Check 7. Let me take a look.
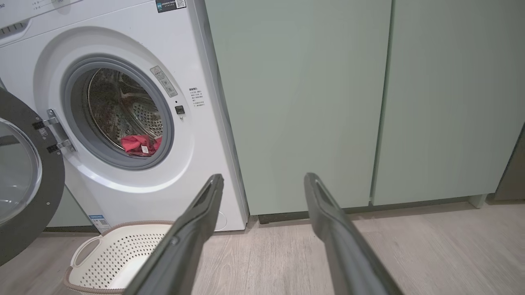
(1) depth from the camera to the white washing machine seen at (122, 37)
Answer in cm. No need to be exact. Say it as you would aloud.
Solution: forty-eight centimetres
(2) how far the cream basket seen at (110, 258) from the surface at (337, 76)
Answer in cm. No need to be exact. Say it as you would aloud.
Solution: ninety-two centimetres
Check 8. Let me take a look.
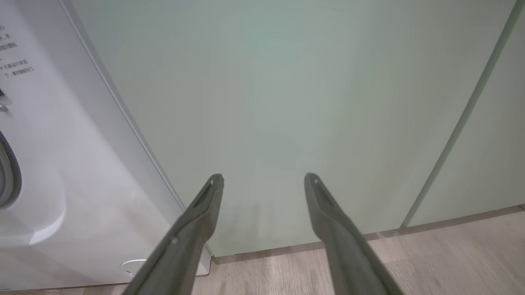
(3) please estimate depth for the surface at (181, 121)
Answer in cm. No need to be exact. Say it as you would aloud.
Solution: twenty-three centimetres
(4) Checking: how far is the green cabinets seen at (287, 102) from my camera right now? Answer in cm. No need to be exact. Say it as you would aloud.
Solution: twenty-three centimetres
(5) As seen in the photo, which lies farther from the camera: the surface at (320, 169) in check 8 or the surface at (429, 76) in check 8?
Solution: the surface at (320, 169) in check 8
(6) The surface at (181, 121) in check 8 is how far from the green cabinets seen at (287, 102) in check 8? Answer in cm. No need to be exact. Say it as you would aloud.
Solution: twelve centimetres
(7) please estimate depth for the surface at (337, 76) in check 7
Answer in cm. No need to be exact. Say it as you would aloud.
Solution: fifty-one centimetres
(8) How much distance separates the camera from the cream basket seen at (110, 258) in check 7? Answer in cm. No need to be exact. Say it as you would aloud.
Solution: sixty-seven centimetres
